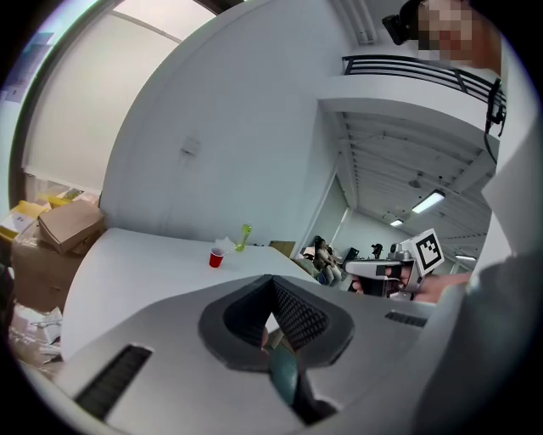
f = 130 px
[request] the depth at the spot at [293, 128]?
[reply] Depth: 1027 millimeters.
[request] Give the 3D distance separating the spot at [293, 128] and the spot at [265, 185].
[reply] Close to 597 millimeters.
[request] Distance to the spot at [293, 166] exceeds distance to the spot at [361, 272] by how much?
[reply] by 1024 millimeters
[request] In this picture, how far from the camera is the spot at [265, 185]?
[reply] About 1068 millimeters from the camera.
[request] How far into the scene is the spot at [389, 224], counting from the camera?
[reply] Roughly 4071 millimeters.
